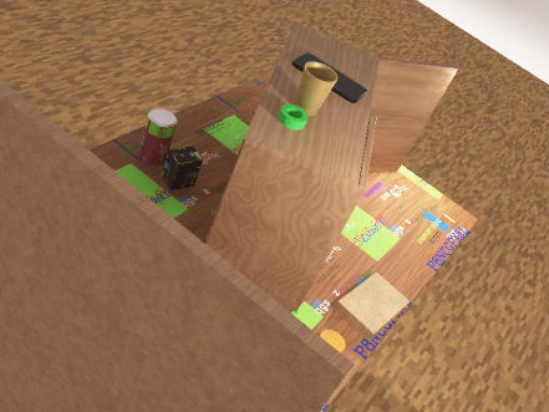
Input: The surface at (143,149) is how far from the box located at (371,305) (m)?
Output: 0.63
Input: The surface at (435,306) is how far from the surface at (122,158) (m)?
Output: 1.79
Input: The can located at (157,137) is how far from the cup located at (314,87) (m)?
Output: 0.45
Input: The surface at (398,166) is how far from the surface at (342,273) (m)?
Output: 0.50
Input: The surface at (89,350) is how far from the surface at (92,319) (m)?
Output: 0.07
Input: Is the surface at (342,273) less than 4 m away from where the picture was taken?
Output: yep
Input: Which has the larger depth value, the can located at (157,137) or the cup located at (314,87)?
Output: can
